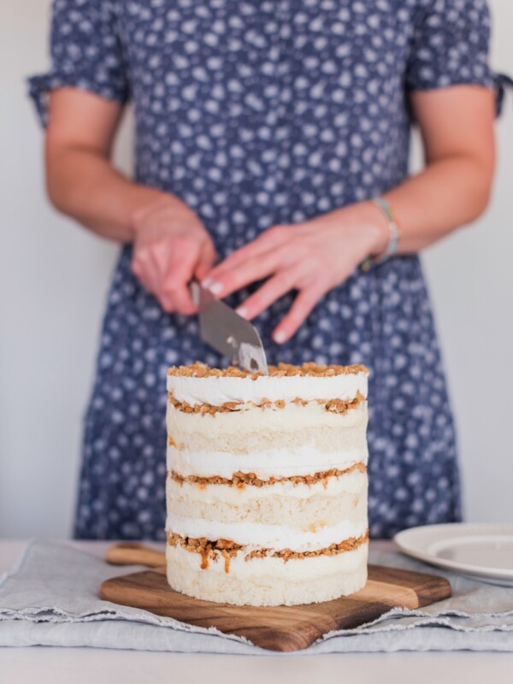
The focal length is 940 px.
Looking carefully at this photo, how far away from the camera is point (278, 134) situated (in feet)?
4.28

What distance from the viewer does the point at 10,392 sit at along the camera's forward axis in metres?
2.04

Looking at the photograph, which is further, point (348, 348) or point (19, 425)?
point (19, 425)

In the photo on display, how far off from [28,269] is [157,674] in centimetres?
150

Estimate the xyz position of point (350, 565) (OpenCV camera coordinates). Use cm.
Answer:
(8, 19, 81)

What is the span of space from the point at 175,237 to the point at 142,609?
20.6 inches

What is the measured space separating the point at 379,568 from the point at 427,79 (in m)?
0.78

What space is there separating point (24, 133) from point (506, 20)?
1054mm

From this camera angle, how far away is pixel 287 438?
29.9 inches

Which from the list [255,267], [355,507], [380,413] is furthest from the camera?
[380,413]

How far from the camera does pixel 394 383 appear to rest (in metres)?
1.34

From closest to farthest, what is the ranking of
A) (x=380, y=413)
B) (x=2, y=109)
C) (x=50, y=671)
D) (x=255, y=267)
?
(x=50, y=671)
(x=255, y=267)
(x=380, y=413)
(x=2, y=109)

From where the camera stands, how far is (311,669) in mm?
675

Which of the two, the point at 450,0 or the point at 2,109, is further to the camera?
the point at 2,109

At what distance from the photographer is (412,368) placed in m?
1.35

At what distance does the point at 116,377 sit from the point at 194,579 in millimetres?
590

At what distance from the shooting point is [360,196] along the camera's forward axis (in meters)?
1.34

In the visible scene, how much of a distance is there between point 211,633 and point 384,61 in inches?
35.1

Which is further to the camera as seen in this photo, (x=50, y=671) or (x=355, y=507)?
(x=355, y=507)

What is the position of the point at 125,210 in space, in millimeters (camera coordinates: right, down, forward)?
(-178, -178, 1279)

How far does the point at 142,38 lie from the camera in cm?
133

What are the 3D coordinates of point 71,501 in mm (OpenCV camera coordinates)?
(-404, 348, 2055)

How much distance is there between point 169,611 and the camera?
777 millimetres
